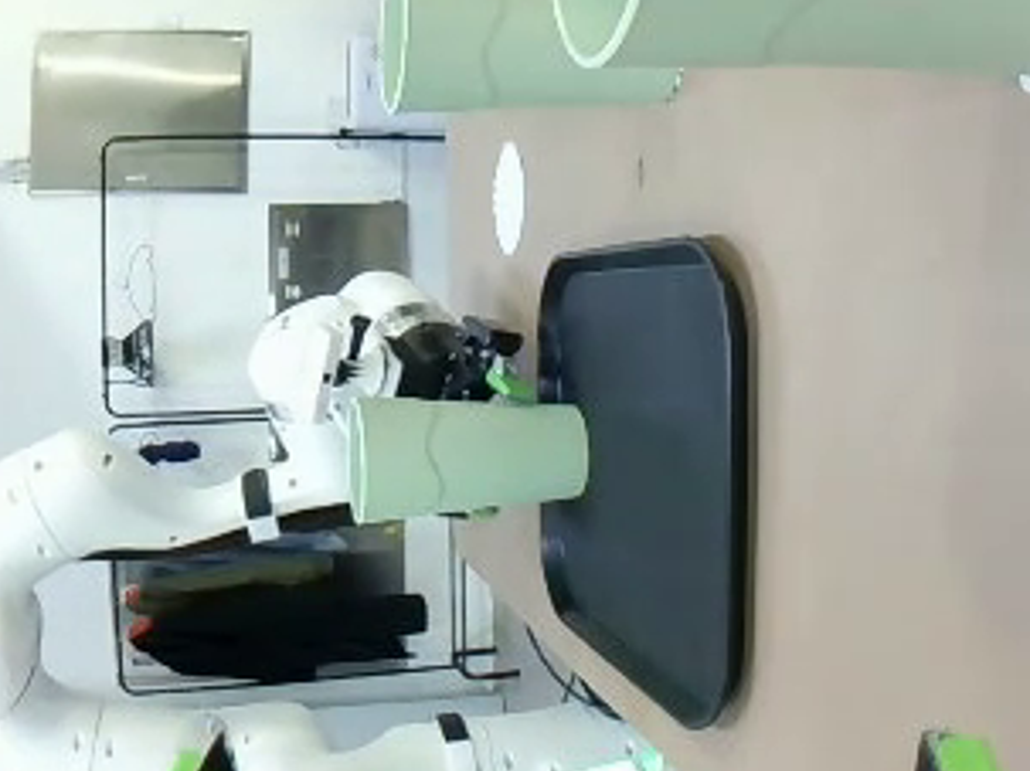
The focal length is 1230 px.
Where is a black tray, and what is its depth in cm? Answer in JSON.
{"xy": [640, 324], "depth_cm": 73.0}
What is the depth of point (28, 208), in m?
4.142
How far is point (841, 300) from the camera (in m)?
0.510
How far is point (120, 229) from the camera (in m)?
4.237
